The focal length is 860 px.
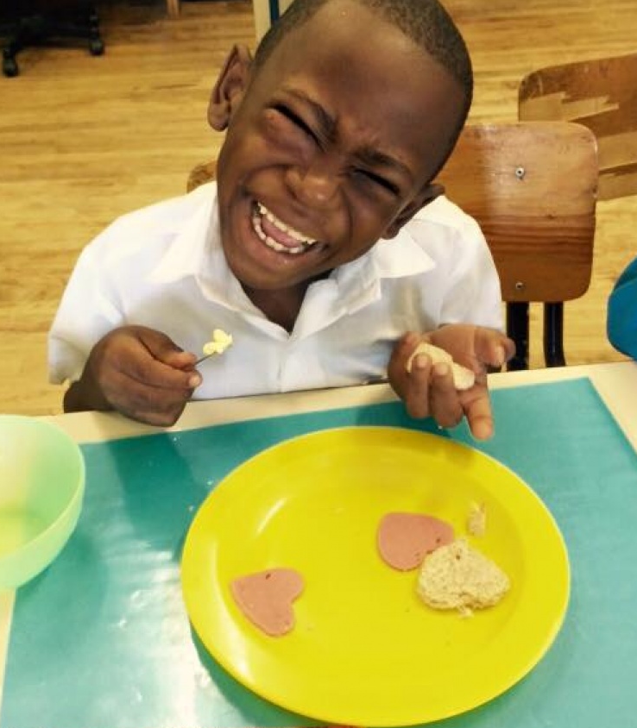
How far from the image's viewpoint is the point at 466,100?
82 cm

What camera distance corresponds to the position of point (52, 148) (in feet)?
9.99

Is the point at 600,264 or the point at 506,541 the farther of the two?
the point at 600,264

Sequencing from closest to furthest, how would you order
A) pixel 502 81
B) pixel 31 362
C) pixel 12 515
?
1. pixel 12 515
2. pixel 31 362
3. pixel 502 81

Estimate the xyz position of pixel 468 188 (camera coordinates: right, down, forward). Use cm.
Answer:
(21, -24, 120)

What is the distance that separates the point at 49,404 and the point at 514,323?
3.74 ft

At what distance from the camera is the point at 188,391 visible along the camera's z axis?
32.3 inches

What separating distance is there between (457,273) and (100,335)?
0.45m

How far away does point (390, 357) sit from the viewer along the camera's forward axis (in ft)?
3.48

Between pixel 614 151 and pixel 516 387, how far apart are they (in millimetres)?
618

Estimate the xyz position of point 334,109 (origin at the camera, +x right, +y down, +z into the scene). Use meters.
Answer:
(0.01, -0.23, 0.77)

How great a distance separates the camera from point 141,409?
862 millimetres

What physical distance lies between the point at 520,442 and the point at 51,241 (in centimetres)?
203

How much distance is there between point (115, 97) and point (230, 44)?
58 centimetres

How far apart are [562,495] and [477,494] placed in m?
0.08

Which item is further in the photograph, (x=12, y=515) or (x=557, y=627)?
(x=12, y=515)

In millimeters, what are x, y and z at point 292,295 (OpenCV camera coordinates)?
(-32, -84, 1049)

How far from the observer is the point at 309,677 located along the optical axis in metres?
0.66

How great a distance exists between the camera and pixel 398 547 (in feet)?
2.54

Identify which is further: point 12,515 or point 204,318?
point 204,318

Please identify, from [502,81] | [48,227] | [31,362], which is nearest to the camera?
[31,362]

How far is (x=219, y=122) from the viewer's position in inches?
36.1

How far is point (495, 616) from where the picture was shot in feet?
2.37
